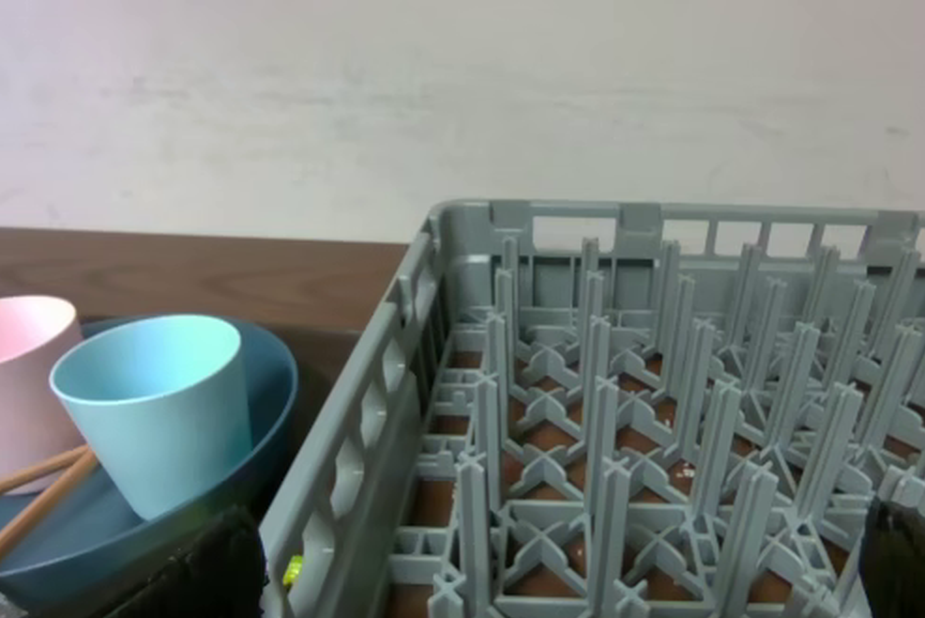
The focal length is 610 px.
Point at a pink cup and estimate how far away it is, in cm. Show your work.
Position in the image: (17, 331)
Edges: (17, 297), (17, 470)
Size in pixels = 470 − 297 = 173 px
Actual size ≈ 8.8 cm
Distance = focal length × actual size / size in pixels = 610 × 8.8 / 173 = 31.0 cm
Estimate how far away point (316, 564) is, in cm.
20.6
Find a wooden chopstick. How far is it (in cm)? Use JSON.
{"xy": [38, 506], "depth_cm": 26.0}
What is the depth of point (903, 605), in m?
0.078
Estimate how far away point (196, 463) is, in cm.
27.1
